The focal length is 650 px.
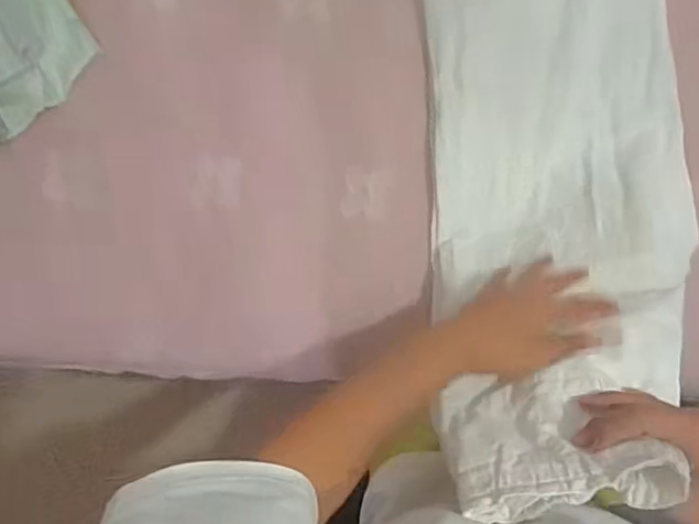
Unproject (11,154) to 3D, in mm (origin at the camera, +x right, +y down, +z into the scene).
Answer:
(-395, -123, 801)

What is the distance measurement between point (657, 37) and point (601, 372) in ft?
1.391

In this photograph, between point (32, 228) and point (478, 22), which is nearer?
point (478, 22)

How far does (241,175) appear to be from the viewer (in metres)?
0.789

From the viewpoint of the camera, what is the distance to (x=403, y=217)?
0.763m

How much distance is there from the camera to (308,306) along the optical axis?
2.614 ft

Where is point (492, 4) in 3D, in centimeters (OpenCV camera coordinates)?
(16.2, -28.6, 74.9)

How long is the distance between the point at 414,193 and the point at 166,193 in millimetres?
297

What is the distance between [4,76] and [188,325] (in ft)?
1.143

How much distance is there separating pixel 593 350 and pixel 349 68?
0.447 metres

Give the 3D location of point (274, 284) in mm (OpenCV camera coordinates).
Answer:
(-90, 30, 799)

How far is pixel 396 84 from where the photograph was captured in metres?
0.777

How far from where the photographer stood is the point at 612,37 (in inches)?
29.22

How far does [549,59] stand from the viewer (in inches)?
29.42

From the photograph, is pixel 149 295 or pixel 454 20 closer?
pixel 454 20

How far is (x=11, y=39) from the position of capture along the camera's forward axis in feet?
2.478

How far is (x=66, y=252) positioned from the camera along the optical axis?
0.849 meters

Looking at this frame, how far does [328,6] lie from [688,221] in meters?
0.475

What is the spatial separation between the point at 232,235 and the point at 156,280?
0.126m

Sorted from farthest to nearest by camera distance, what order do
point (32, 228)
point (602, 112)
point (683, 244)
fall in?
point (32, 228), point (602, 112), point (683, 244)

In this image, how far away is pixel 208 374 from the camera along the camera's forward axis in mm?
859

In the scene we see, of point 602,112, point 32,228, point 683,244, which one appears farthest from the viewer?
point 32,228
